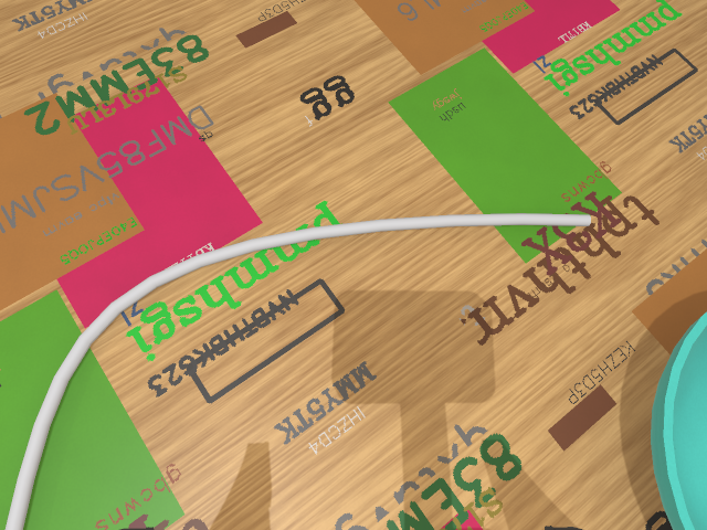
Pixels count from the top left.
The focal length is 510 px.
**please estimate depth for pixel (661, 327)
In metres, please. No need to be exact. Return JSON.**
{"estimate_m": 0.22}

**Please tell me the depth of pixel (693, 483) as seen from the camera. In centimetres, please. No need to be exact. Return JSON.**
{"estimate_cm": 19}

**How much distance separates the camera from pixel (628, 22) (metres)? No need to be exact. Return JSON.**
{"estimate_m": 0.28}

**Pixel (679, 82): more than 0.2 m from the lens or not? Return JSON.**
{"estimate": true}

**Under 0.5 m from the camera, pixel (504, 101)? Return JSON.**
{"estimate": true}

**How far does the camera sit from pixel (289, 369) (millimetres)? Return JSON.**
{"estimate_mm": 199}

